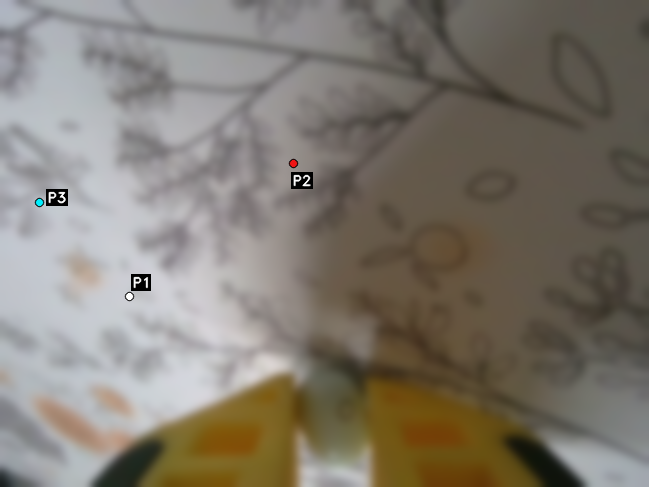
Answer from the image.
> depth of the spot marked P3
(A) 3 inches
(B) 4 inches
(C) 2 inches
(B) 4 inches
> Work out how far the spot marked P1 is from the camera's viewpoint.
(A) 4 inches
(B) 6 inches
(A) 4 inches
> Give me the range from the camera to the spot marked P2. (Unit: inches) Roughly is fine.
3 inches
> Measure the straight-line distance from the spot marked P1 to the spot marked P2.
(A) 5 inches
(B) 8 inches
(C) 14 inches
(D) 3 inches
(D) 3 inches
